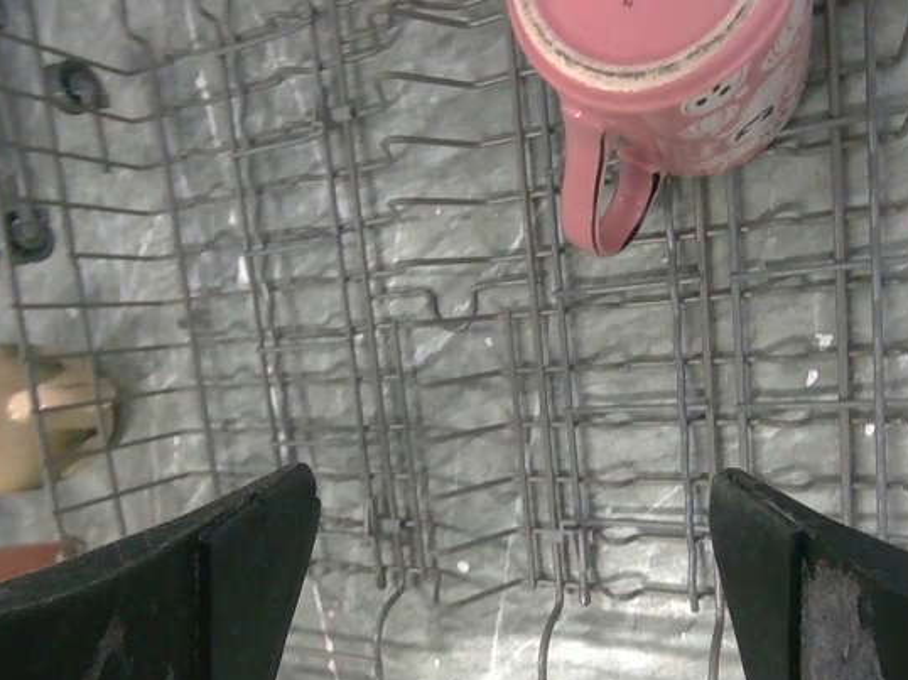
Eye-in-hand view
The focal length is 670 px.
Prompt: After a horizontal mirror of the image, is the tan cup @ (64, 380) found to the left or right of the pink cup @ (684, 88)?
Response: right

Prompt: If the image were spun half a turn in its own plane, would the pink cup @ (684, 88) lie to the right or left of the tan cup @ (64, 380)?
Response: left

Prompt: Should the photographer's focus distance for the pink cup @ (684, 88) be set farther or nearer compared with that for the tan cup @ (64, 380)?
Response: nearer

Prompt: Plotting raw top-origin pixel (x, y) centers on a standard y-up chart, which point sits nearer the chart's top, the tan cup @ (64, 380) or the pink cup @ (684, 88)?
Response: the tan cup

